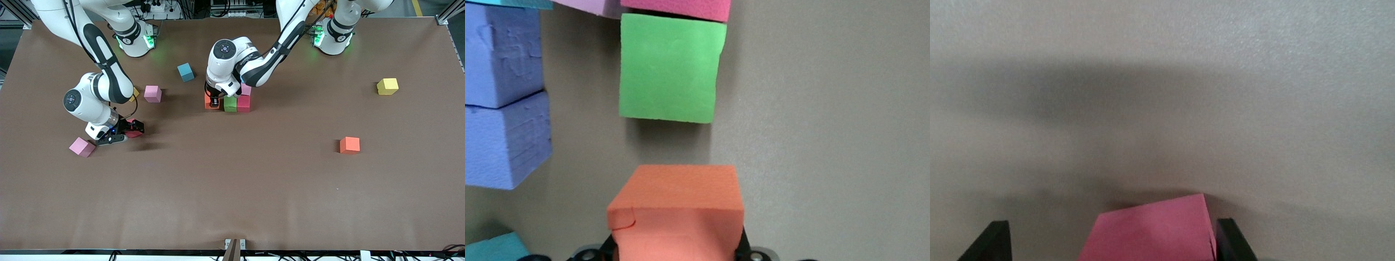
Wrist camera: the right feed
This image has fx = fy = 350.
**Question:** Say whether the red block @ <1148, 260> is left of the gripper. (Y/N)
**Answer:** N

